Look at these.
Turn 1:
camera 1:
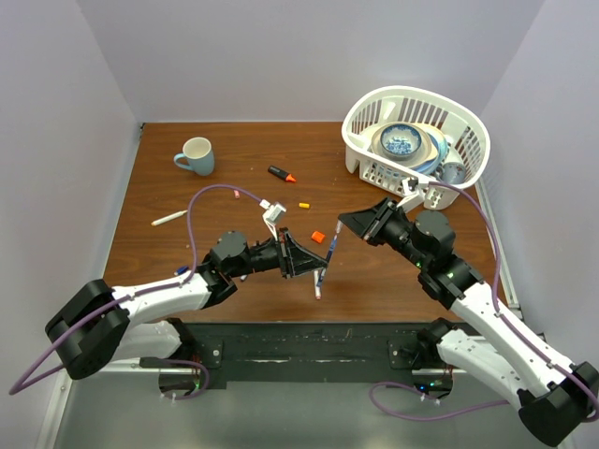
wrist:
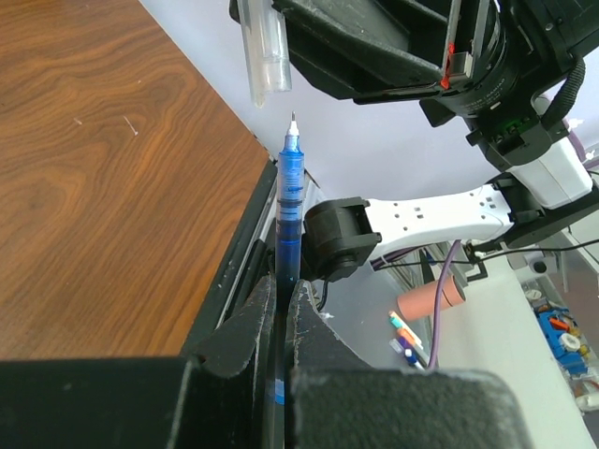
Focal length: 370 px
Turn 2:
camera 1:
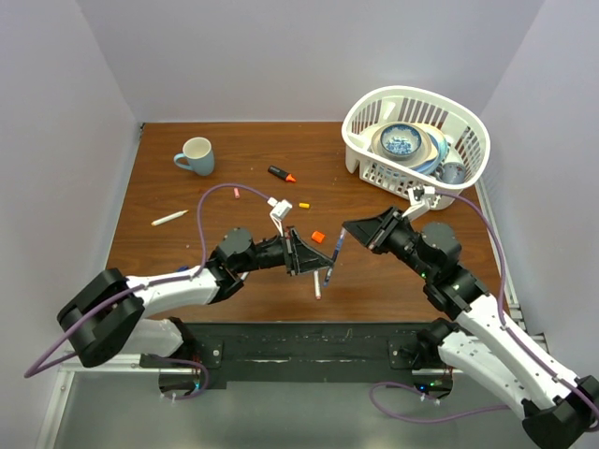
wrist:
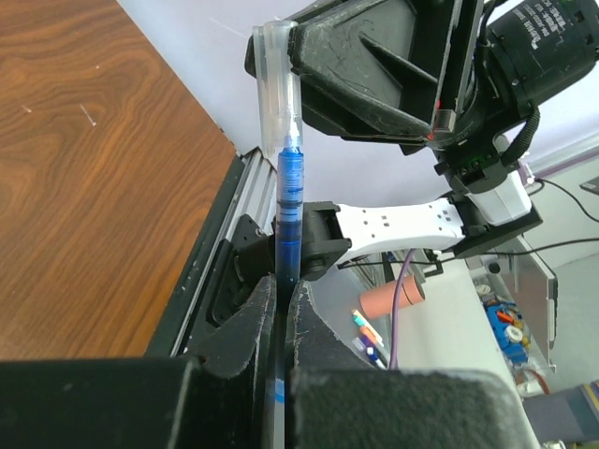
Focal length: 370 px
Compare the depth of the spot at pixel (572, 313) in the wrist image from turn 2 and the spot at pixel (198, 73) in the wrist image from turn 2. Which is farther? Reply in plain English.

The spot at pixel (572, 313) in the wrist image from turn 2.

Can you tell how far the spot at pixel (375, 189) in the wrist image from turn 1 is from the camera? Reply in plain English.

Roughly 74.6cm from the viewpoint.

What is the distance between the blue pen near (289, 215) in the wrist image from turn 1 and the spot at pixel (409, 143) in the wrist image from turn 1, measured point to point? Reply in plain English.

Roughly 60.1cm in a straight line.

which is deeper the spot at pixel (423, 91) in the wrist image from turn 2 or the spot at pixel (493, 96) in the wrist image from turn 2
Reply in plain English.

The spot at pixel (493, 96) in the wrist image from turn 2, it's more distant.

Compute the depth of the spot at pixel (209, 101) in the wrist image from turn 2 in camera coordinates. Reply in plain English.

I'd say 64.8cm.

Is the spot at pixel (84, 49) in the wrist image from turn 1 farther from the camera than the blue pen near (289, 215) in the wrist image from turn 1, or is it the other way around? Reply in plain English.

The more distant is the spot at pixel (84, 49) in the wrist image from turn 1.

